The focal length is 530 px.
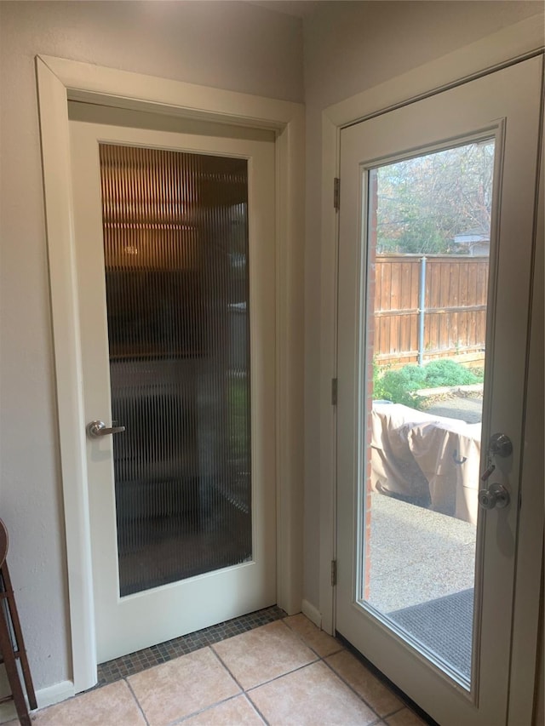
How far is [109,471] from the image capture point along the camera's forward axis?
2.07 m

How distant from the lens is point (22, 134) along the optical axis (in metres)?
1.70

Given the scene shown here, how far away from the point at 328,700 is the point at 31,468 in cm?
136

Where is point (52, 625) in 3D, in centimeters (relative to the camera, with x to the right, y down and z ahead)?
(-80, 95, 193)

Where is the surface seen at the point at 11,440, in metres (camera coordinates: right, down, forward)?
(-0.88, 0.26, 1.80)

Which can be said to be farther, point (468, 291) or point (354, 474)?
point (354, 474)

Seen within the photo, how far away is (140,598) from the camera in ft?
7.20

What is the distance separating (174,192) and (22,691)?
1.83 meters

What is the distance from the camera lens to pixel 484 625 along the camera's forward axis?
161 centimetres

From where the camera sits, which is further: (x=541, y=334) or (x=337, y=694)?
(x=337, y=694)

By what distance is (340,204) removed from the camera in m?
2.03

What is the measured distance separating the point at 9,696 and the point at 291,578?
118 cm

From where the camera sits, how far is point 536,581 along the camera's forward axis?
4.76ft

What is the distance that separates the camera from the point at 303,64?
2166 millimetres

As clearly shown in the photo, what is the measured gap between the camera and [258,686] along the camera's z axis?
2.02 meters

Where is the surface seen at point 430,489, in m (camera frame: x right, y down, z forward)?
(0.54, 0.43, 1.81)

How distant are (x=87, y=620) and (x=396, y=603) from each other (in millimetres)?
1159

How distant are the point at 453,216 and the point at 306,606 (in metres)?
1.81

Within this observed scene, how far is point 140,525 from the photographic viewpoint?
2.18m

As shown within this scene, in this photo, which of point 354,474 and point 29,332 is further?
point 354,474

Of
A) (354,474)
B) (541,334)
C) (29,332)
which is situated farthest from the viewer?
(354,474)

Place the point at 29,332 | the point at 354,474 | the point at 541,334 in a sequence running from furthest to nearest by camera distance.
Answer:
the point at 354,474, the point at 29,332, the point at 541,334

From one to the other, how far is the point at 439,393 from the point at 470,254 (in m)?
0.45
